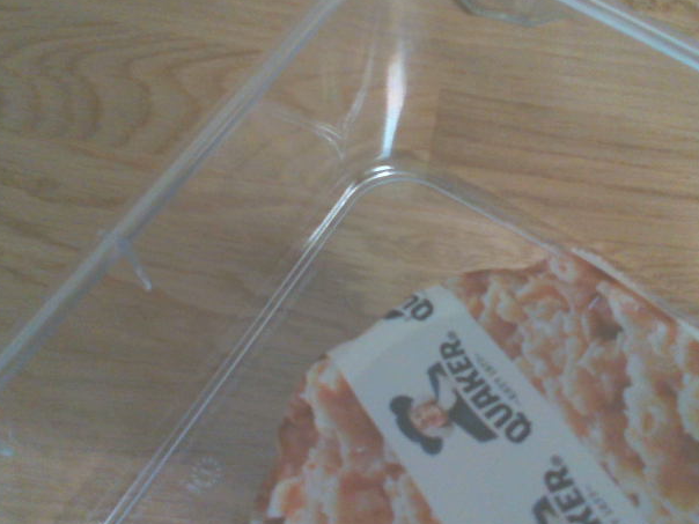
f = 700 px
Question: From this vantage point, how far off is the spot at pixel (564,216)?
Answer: It's 0.321 meters away.

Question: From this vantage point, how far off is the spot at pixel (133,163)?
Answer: It's 0.312 meters away.

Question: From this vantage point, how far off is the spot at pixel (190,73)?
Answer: It's 0.332 meters away.

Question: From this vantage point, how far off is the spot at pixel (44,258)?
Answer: It's 0.294 meters away.

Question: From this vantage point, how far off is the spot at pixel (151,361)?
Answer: It's 0.285 meters away.

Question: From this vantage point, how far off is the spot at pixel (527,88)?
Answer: It's 0.343 meters away.

